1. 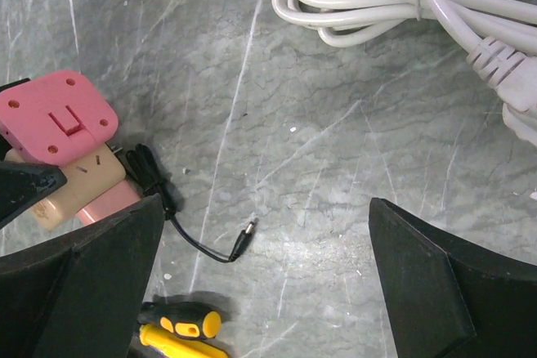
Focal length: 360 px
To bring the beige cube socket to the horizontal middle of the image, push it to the right.
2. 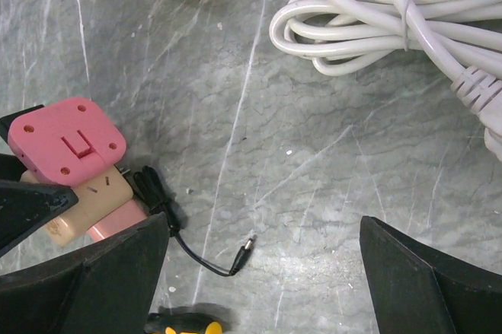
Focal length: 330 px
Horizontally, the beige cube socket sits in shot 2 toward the left.
